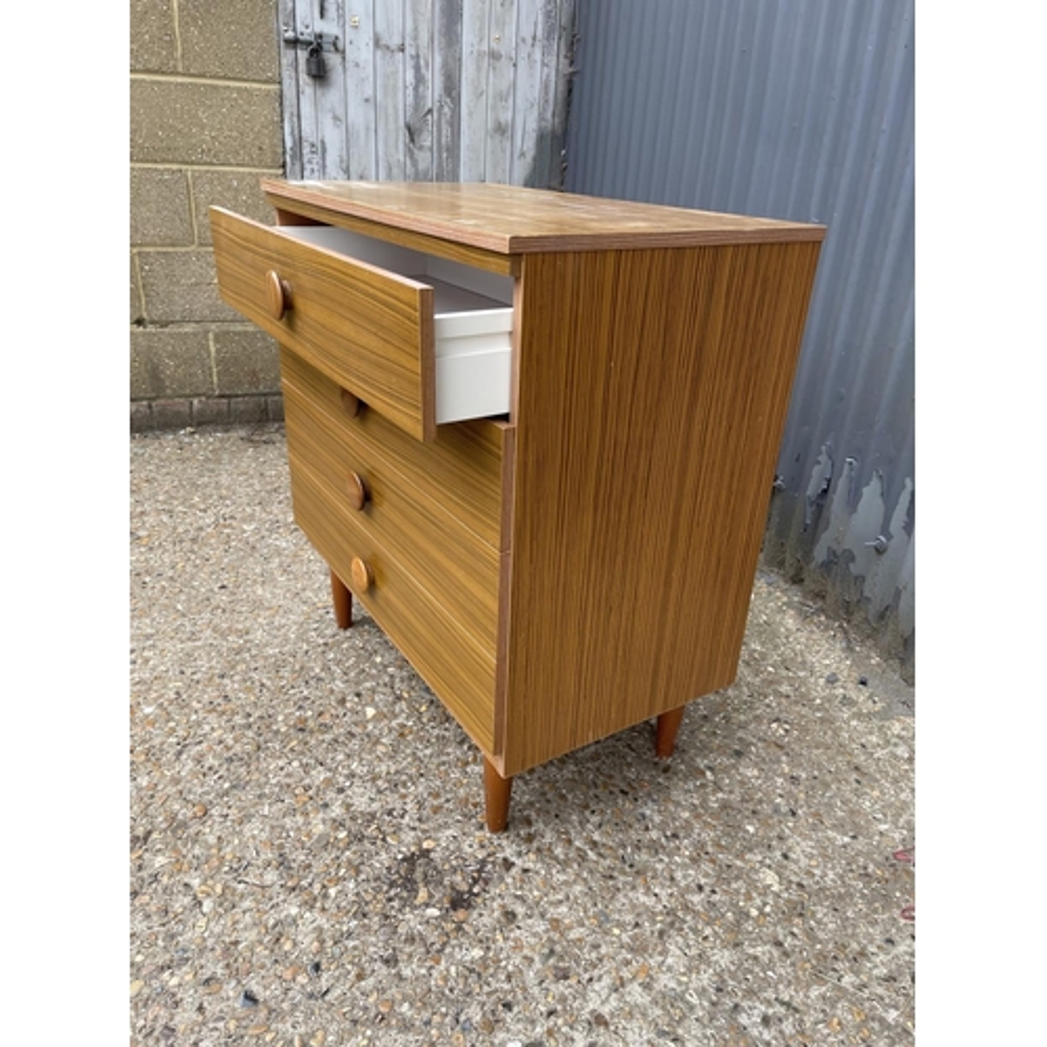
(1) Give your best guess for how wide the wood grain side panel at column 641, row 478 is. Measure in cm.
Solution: 32.8 centimetres
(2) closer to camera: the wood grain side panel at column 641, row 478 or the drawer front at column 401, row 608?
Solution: the wood grain side panel
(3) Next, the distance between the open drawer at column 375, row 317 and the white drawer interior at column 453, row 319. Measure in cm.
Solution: 10.9 centimetres
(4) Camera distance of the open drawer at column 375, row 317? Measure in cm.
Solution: 138.0 centimetres
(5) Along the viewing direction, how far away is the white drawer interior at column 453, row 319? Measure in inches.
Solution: 52.1 inches
